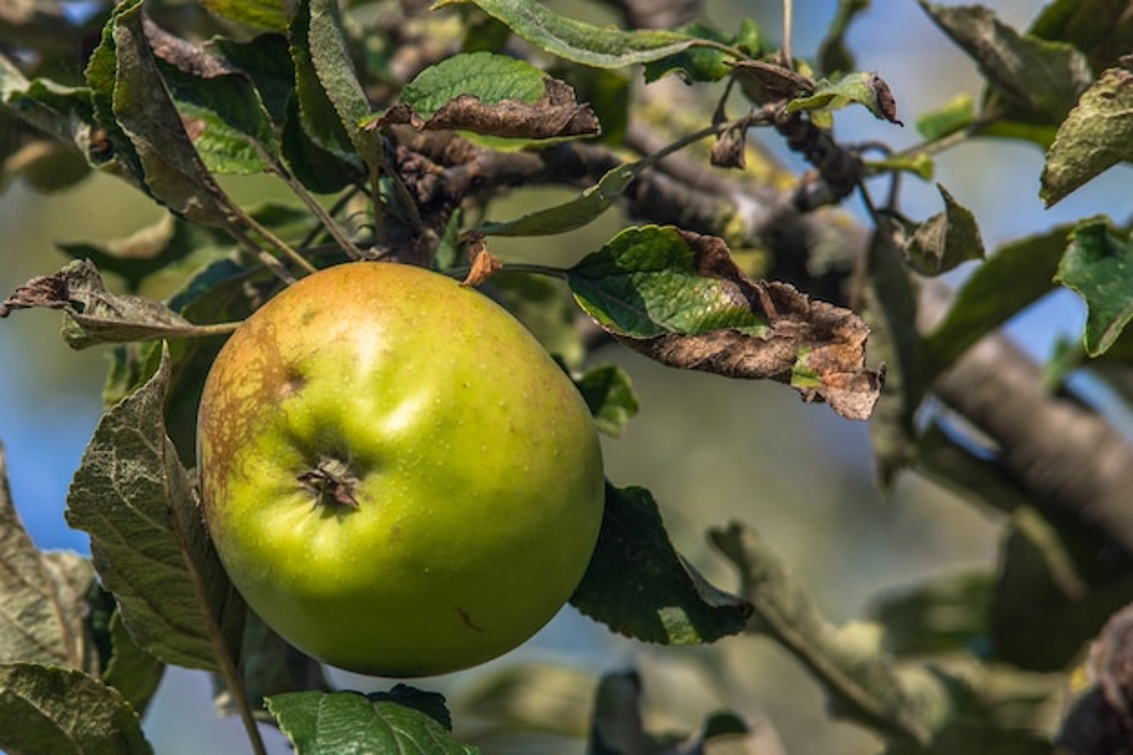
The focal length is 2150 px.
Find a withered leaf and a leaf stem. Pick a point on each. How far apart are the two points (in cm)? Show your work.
Withered leaf: pixel (732, 317), depth ≈ 42.0 cm
Leaf stem: pixel (513, 270), depth ≈ 45.8 cm
Offset across the image ≈ 4.5 cm
Depth offset = 45.8 − 42.0 = 3.8 cm
Distance = √(offset across the image² + depth offset²) = √(4.5² + 3.8²) = 5.9 cm
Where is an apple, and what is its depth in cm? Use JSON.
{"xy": [397, 473], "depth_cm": 38.9}
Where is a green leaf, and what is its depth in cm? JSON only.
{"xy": [154, 536], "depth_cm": 42.4}
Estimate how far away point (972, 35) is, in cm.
49.2
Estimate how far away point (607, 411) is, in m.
0.482
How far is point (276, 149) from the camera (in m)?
0.461
